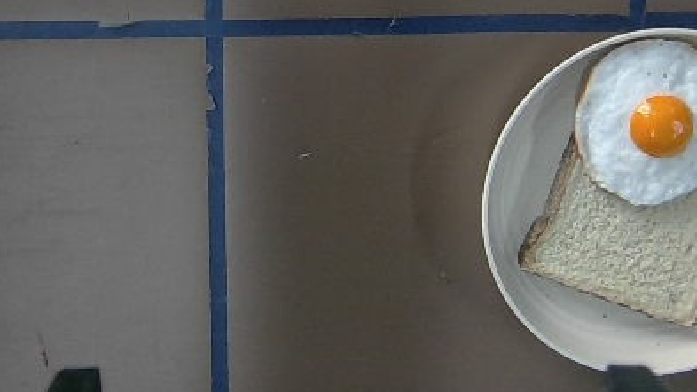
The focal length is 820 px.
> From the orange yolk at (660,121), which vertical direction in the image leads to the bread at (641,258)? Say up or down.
down
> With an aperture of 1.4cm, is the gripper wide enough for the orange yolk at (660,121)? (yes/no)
no
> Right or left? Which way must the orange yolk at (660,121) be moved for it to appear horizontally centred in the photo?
left
